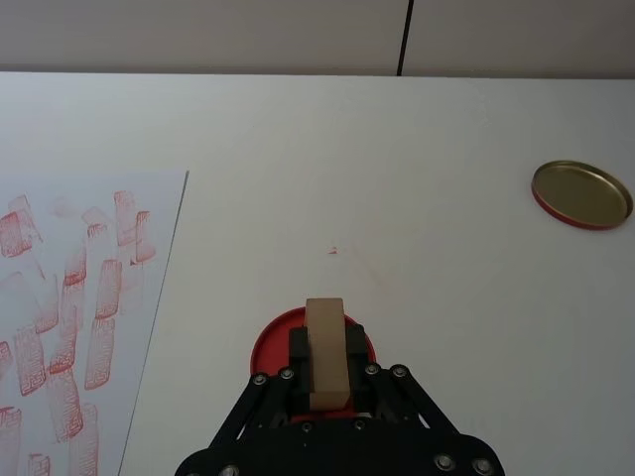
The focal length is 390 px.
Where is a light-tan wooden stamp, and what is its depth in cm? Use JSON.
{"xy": [326, 351], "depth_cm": 16.3}
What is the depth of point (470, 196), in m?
0.290
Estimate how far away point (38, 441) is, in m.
0.186
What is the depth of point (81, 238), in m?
0.261
